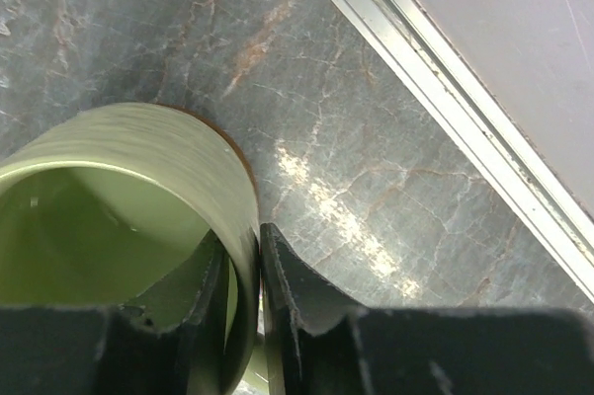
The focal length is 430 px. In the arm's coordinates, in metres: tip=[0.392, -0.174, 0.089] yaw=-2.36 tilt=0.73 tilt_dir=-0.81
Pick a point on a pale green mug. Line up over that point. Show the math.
Pale green mug: pixel (107, 198)
Spot straight below the gripper: (244, 231)
Error right in the image ≈ -0.055 m
Error up in the image ≈ 0.007 m
Image right, in the arm's axes = (cos(yaw), sin(yaw)) = (cos(-2.36), sin(-2.36)) = (-0.710, -0.704)
Image up, in the arm's axes = (-sin(yaw), cos(yaw)) = (0.704, -0.710)
Move = error right × image right + error up × image up = -0.055 × (-0.710, -0.704) + 0.007 × (0.704, -0.710) = (0.044, 0.034) m
Goal = tip + move = (0.392, -0.174) + (0.044, 0.034) = (0.436, -0.140) m
Length of the move = √(0.044² + 0.034²) = 0.056 m
Lined up before moving (within 0.02 m)? 0.056 ≥ 0.02, so no
